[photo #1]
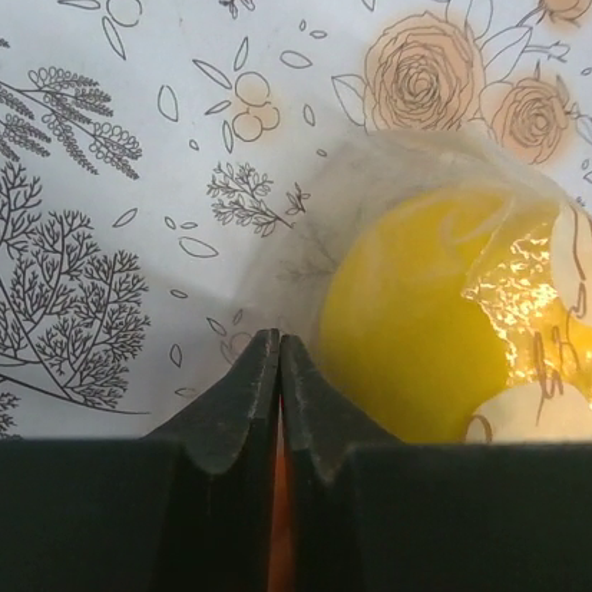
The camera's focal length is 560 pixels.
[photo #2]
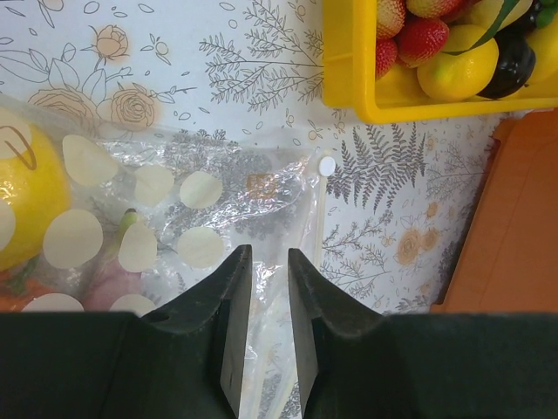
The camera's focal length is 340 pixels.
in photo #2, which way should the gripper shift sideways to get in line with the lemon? left
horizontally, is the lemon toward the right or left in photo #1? right
